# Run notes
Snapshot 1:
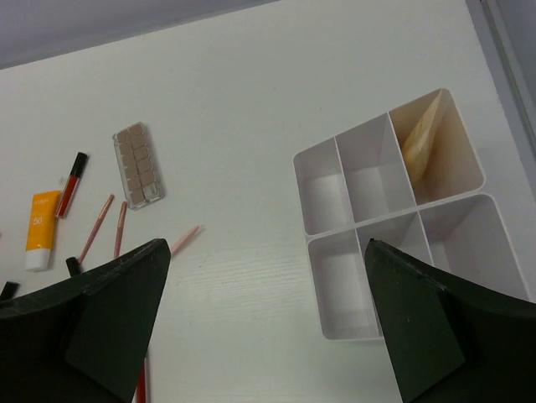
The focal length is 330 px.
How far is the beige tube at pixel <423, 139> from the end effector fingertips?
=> roughly 199 millimetres
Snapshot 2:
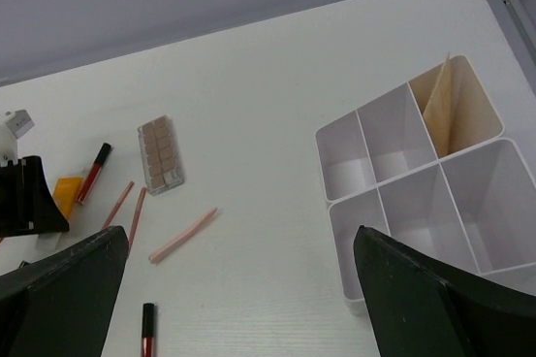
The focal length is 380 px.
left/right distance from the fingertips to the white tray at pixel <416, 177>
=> 152 millimetres to the right, more or less.
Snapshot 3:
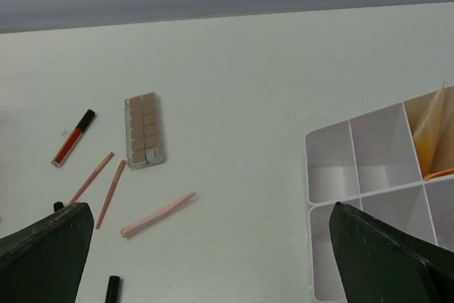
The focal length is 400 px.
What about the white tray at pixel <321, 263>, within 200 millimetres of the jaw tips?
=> No
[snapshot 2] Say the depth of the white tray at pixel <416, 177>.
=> Around 325 millimetres.
